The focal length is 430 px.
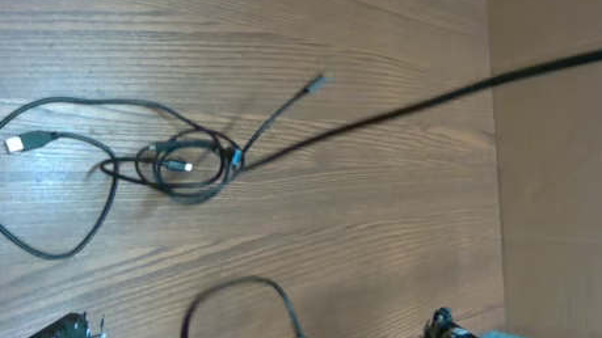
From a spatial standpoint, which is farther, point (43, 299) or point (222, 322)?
point (222, 322)

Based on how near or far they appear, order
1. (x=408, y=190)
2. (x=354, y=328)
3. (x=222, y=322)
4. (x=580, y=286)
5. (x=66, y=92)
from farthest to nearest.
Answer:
(x=580, y=286)
(x=408, y=190)
(x=354, y=328)
(x=222, y=322)
(x=66, y=92)

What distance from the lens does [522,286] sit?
957mm

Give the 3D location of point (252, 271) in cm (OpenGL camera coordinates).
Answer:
(-6.6, -13.8, -56.2)

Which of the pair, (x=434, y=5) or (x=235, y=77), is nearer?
(x=235, y=77)

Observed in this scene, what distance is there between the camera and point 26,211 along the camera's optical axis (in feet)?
1.305

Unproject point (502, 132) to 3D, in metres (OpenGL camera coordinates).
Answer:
(0.445, 0.079, -0.989)

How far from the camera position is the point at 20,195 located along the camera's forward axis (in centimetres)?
39.5

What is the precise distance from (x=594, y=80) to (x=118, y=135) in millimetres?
863

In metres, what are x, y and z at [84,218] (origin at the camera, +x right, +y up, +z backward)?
(-0.230, -0.052, -0.432)

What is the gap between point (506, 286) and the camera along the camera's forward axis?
38.64 inches

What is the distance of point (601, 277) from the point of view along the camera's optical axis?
0.845m

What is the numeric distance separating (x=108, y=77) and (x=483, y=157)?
2.590 ft

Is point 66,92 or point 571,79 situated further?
point 571,79

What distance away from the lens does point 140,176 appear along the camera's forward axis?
475 mm

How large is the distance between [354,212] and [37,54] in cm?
48.7

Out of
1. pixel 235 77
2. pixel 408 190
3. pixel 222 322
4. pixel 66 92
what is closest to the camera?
pixel 66 92

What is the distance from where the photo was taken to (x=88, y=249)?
43.2cm

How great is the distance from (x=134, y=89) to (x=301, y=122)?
0.812 feet

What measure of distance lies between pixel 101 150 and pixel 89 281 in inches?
5.58

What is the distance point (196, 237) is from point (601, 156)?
77.5 centimetres

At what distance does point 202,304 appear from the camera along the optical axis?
51.2cm

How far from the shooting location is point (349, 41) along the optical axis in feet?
2.341
